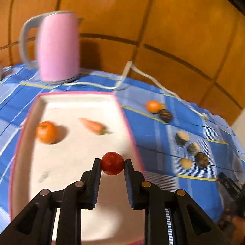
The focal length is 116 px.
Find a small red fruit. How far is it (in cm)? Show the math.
Pixel: (112, 163)
Edges: (112, 175), (113, 151)
Span in pixels = sqrt((113 - 112)^2 + (175 - 151)^2) = 24 px
Actual span: about 2.5 cm
Distance from the camera = focal length * actual span / span in pixels = 116 * 2.5 / 24 = 12.1 cm
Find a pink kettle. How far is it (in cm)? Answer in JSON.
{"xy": [58, 47], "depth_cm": 23.4}
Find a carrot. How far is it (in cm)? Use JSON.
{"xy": [93, 126], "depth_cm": 21.2}
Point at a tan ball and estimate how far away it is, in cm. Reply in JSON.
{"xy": [186, 163], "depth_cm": 20.3}
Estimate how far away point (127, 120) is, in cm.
27.1
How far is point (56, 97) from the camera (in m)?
0.25
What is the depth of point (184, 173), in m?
0.20
